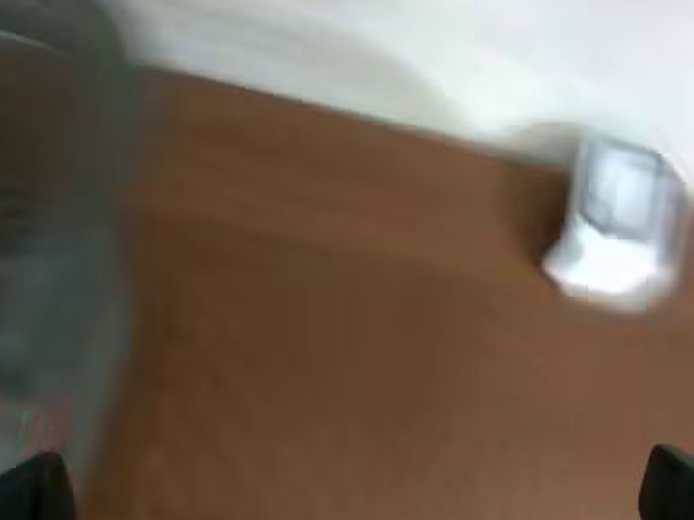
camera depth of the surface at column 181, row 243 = 19.5 in
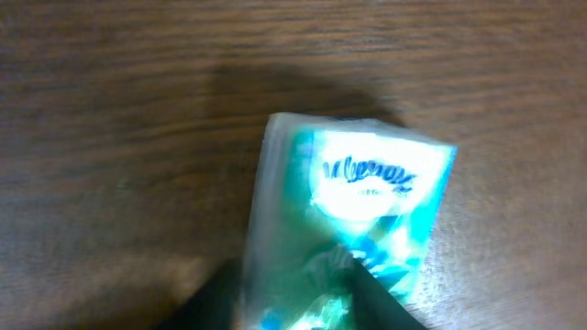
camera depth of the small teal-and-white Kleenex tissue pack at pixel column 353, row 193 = 3.1 in
